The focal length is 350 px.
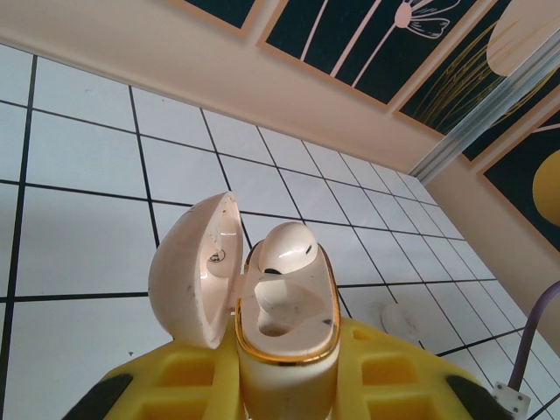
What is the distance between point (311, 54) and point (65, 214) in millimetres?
437

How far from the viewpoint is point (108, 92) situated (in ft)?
1.33

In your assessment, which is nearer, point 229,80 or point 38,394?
point 38,394

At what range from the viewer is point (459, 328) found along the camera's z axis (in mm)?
491

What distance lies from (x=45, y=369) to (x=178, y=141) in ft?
0.93

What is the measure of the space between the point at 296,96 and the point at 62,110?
37.2cm

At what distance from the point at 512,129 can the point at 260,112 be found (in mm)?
589

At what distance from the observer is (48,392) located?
0.19 meters

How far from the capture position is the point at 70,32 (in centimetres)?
41.4

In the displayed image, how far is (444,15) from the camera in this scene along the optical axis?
58.2 centimetres

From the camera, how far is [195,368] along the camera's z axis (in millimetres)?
68

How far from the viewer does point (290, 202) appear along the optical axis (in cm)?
46.6

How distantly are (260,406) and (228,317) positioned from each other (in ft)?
0.06

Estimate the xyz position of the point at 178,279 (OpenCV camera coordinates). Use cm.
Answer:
(-1.8, 1.2, 6.2)

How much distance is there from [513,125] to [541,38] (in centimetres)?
17.7

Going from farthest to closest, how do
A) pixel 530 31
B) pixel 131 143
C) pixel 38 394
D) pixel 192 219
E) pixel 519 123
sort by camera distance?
pixel 519 123 → pixel 530 31 → pixel 131 143 → pixel 38 394 → pixel 192 219

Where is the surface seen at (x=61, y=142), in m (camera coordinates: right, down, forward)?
(-0.201, -0.065, 0.318)

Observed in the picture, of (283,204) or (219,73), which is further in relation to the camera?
(219,73)

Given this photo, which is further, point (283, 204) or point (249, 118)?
point (249, 118)

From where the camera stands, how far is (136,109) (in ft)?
1.36

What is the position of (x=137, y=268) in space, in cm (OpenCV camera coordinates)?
(-11.2, 4.5, 27.6)

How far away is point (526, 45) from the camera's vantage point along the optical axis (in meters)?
0.71

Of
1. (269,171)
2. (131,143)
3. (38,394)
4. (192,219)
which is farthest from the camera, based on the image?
(269,171)
